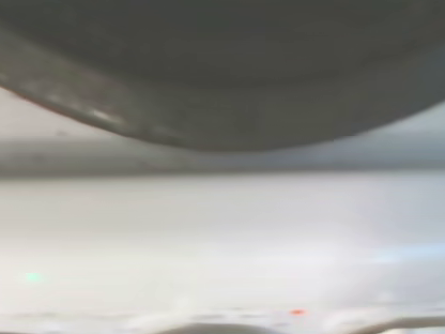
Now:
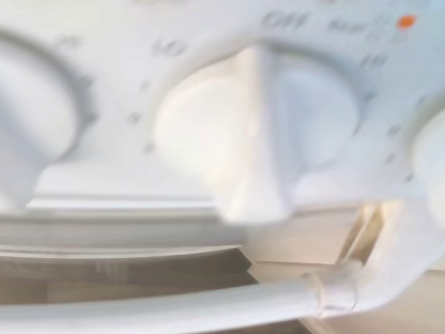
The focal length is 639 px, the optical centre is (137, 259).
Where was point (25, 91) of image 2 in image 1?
out of view
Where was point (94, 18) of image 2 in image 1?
[71, 325]
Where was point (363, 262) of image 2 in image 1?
out of view
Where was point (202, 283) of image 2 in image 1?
hidden
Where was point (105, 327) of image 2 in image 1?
out of view
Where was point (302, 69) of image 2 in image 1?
out of view
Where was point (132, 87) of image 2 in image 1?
out of view
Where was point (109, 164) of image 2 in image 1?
out of view
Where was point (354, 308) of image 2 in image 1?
out of view
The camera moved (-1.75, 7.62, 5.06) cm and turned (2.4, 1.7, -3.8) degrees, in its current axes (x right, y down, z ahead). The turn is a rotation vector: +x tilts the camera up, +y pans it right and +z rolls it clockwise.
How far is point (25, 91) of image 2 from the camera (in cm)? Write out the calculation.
In image 1: out of view, so can't triangulate
Estimated depth ≈ 14.5 cm
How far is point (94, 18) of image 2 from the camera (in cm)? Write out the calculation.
In image 1: (71, 325)
Lens distortion: small
With the camera's turn undone = (71, 325) rotated by (-2.4, -1.7, 3.8) degrees = (46, 347)
Disparity in y = 347 − 18 = 329 px
Pixels from centre = 347 − 259 = 88 px
Depth = (focal length × move down − pixels from centre × move ahead) ÷ disparity = (639 × 7.62 − 88 × 5.06) ÷ 329 = (4869.18 − 445.28) ÷ 329 = 4423.9 ÷ 329 = 13.4 cm
